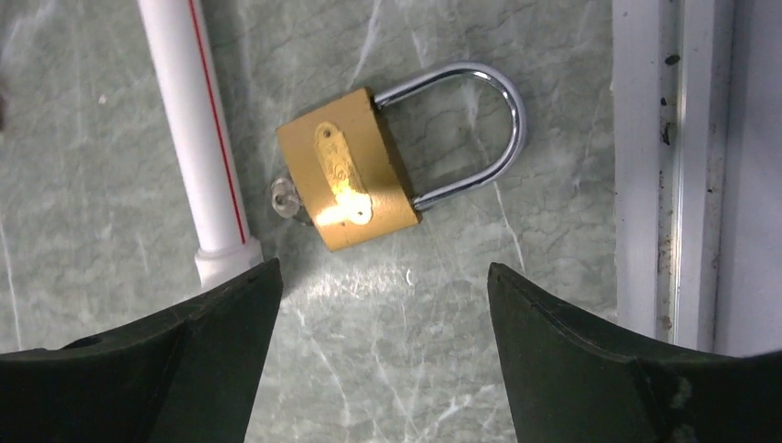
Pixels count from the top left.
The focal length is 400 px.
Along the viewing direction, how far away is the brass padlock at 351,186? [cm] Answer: 18.6 cm.
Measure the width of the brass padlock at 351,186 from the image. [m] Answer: 0.061 m.
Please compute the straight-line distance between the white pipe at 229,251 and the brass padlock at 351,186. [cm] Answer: 7.4 cm.
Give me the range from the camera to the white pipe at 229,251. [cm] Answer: 20.3 cm.
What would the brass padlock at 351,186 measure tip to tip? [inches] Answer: 5.3 in.
